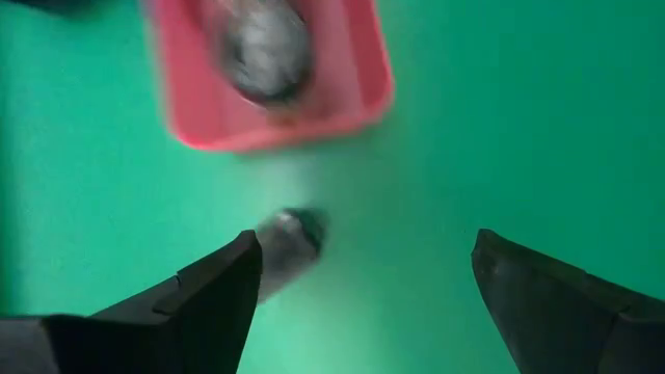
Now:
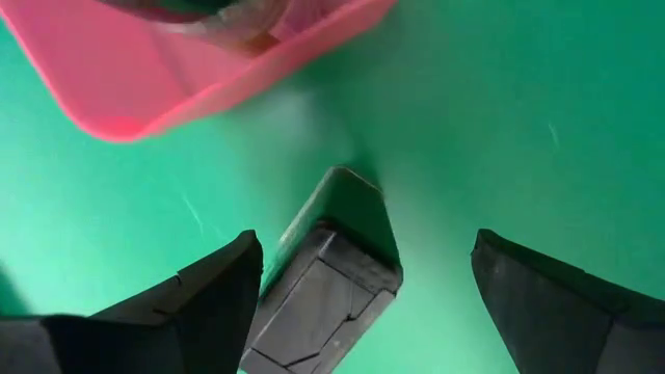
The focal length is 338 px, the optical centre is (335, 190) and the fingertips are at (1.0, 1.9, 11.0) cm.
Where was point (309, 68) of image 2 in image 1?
[308, 145]
